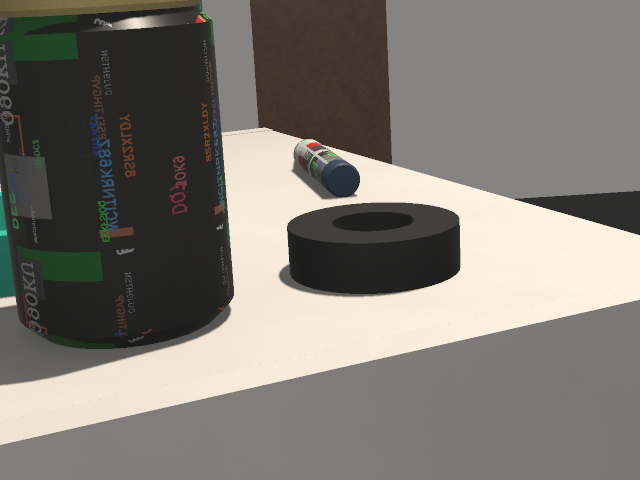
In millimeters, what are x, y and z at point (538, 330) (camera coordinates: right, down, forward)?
(70, 29, 330)

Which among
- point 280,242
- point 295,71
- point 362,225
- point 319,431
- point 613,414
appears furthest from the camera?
point 295,71

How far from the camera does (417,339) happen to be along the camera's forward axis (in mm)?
320

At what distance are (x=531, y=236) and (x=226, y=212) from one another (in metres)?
0.151

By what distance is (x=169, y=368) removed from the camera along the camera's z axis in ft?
1.015

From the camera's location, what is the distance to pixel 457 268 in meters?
0.389

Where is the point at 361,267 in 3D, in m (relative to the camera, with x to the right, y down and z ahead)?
(0.015, 0.010, 0.368)

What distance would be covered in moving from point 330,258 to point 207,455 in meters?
0.105

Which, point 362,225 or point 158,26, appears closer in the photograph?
point 158,26

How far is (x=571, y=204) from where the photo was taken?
16.509 ft

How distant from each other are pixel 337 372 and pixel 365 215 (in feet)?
0.403

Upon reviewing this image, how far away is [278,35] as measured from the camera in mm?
3193

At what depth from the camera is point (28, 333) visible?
0.348 metres

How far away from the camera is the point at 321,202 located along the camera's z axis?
0.524 m

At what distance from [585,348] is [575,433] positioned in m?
0.030

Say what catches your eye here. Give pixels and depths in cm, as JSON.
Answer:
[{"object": "marker", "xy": [327, 168], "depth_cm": 53.2}]

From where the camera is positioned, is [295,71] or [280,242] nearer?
[280,242]

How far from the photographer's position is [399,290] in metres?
0.370
